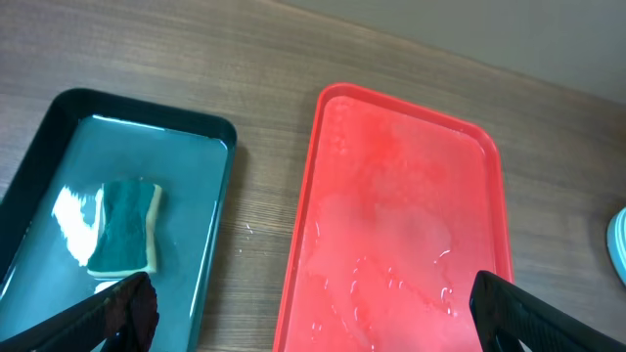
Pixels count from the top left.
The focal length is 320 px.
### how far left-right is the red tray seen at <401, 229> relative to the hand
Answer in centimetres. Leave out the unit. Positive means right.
11.4

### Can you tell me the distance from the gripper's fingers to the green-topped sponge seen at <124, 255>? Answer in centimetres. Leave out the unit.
26.3

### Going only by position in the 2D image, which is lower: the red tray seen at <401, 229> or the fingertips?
the fingertips

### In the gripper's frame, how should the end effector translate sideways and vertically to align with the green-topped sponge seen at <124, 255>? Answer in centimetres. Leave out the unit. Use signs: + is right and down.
-17.3, 12.1

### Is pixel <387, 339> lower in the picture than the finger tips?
yes

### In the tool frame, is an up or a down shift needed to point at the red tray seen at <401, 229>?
down

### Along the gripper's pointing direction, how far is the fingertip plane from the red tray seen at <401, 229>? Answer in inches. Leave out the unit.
10.6

